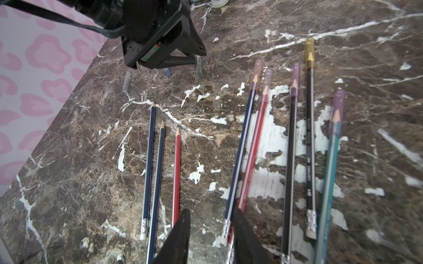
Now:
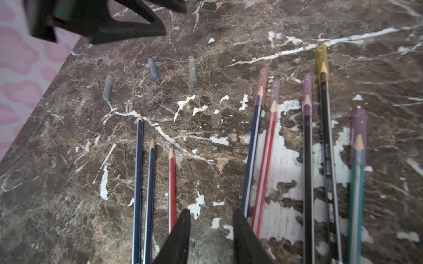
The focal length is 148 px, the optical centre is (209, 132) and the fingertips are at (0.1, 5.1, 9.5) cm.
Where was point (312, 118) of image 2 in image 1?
[297, 98]
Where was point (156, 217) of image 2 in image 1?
[163, 183]
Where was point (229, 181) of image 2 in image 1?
[225, 153]
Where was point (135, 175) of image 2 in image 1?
[147, 151]
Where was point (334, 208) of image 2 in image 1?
[311, 169]
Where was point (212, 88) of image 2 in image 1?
[215, 78]
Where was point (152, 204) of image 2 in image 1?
[161, 173]
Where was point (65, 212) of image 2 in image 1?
[89, 182]
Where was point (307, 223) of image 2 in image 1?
[288, 182]
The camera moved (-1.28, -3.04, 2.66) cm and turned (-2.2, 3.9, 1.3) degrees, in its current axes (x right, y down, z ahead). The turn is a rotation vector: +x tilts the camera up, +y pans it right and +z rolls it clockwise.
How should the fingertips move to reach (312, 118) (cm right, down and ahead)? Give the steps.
In image 1: (297, 98)
Lens distortion: small
Corrected for the turn = (297, 98) rotated by (2.2, -3.9, -1.3) degrees = (284, 92)
Parallax in x = 284 - 312 = -28 px
Pixels from centre = 284 - 209 = 75 px
Depth = (focal length · move right - pixels from centre · move ahead) / parallax = (148 · (-1.28) - 75 · 2.66) / (-28) = (-189.44 - 199.5) / (-28) = -388.94 / (-28) = 13.9 cm
Right of the camera = (x - centre x) · depth / focal length = (312 - 209) · 13.9 / 148 = 9.7 cm
Down from the camera = (y - centre y) · depth / focal length = (118 - 132) · 13.9 / 148 = -1.3 cm
Offset = (right, down, depth) - fingertips = (9.7, -1.3, 13.9) - (0.1, 5.1, 9.5) = (9.6, -6.4, 4.4) cm
Between the fingers? no
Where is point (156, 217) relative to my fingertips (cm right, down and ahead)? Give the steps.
In image 1: (163, 183)
Lens distortion: small
Corrected for the turn = (163, 183) rotated by (2.2, -3.9, -1.3) degrees = (153, 179)
Parallax in y = 179 - 217 = -38 px
Pixels from centre = 179 - 132 = 47 px
Depth = (focal length · move down - pixels from centre · move ahead) / parallax = (148 · (-3.04) - 47 · 2.66) / (-38) = (-449.92 - 125.02) / (-38) = -574.94 / (-38) = 15.1 cm
Right of the camera ≈ -5.5 cm
Down from the camera ≈ 8.1 cm
Offset = (right, down, depth) - fingertips = (-5.5, 8.1, 15.1) - (0.1, 5.1, 9.5) = (-5.6, 3.0, 5.6) cm
Between the fingers? no
